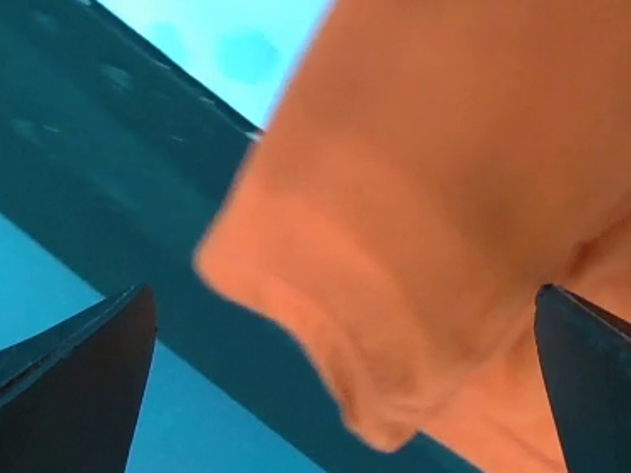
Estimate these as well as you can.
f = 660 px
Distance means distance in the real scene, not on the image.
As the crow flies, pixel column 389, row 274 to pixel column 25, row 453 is 116 millimetres.
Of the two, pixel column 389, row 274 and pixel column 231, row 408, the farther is pixel column 231, row 408.
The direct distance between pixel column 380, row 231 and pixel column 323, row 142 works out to 30 millimetres.
